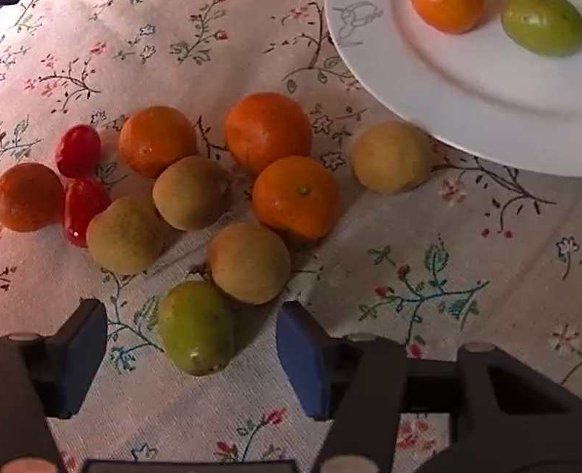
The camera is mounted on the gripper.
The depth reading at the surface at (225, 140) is 8 inches.
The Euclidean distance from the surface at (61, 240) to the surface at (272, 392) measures 4 inches.
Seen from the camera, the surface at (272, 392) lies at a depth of 7 inches.
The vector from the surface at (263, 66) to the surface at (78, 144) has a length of 4 inches.
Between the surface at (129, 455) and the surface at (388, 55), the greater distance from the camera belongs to the surface at (388, 55).
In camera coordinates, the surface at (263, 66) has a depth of 10 inches.
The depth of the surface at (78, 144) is 9 inches.
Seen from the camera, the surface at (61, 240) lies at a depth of 8 inches.
